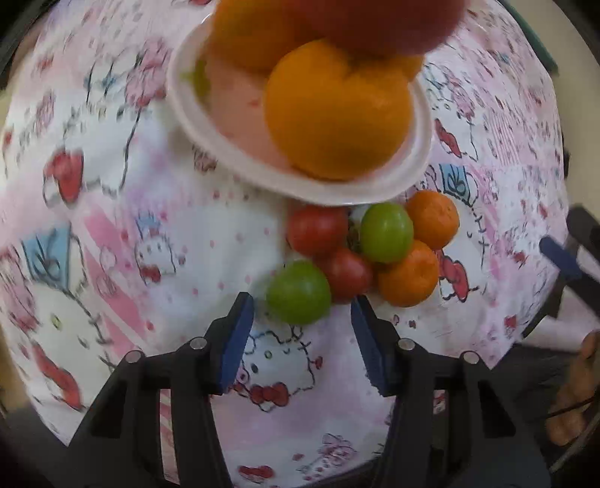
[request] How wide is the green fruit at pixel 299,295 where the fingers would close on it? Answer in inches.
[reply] 1.2 inches
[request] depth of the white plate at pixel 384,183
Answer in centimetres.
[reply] 13.2 centimetres
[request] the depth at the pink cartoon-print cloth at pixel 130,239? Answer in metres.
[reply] 0.098 metres
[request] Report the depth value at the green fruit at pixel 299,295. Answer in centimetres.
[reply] 10.6 centimetres
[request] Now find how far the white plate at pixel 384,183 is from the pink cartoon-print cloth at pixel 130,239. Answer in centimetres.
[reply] 14.9 centimetres
